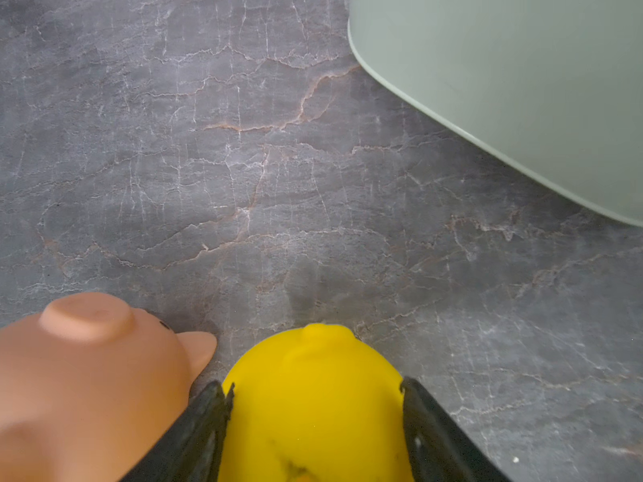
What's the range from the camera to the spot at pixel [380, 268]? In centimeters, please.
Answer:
I'd estimate 17.9 centimeters.
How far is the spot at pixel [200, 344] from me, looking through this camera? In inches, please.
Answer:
7.0 inches or so.
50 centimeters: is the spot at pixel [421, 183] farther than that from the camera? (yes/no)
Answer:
No
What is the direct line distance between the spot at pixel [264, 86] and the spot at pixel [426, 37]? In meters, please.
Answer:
I'd say 0.129 meters.
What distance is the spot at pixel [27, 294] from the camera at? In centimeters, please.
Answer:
It's 22.2 centimeters away.
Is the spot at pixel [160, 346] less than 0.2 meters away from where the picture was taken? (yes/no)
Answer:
Yes
